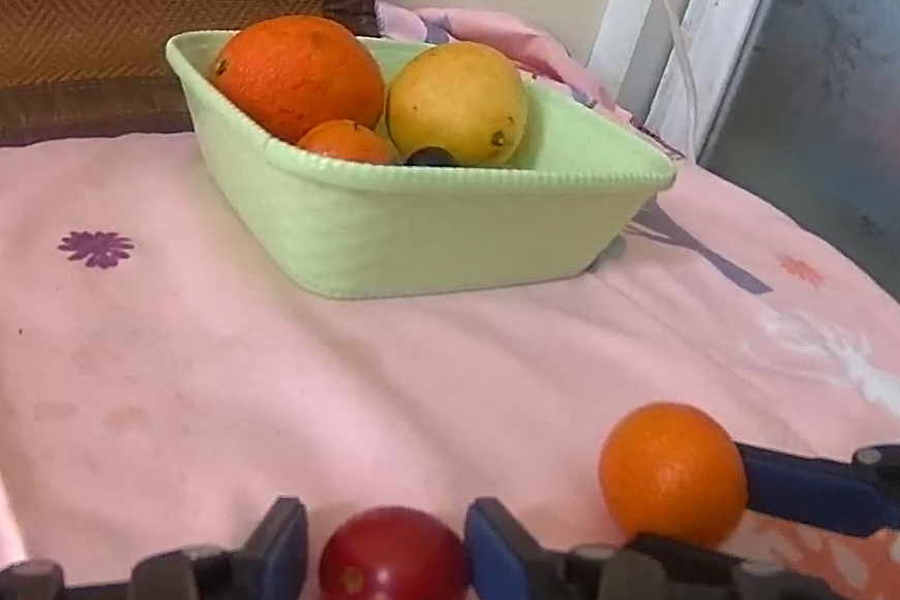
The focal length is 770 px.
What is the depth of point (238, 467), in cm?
17.9
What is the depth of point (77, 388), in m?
0.189
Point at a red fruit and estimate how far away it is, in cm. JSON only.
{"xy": [393, 572], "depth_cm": 13.1}
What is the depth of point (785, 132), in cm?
51.2
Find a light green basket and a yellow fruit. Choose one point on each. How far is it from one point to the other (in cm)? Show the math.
Light green basket: at (348, 228), depth ≈ 22.4 cm
Yellow fruit: at (457, 98), depth ≈ 30.7 cm
Offset in the image plane ≈ 7.8 cm
Depth offset = 30.7 - 22.4 = 8.3 cm
Straight-line distance = √(offset in the image plane² + depth offset²) = √(7.8² + 8.3²) = 11.4 cm
